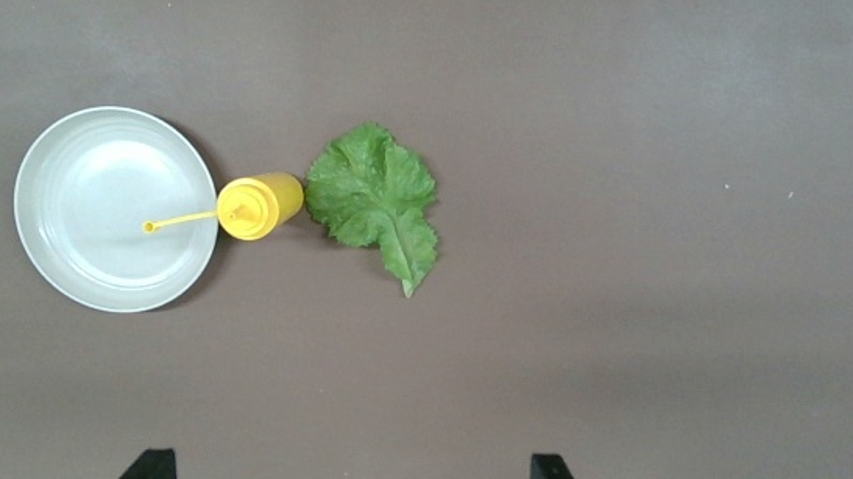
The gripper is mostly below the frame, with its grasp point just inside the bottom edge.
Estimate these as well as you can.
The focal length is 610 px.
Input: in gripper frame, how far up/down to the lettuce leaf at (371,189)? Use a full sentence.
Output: The gripper's vertical error to the lettuce leaf at (371,189), expressed in its own frame, is 6.6 centimeters up.
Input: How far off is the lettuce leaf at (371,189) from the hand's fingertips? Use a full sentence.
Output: Right now, the lettuce leaf at (371,189) is 43.6 centimeters from the gripper tips.
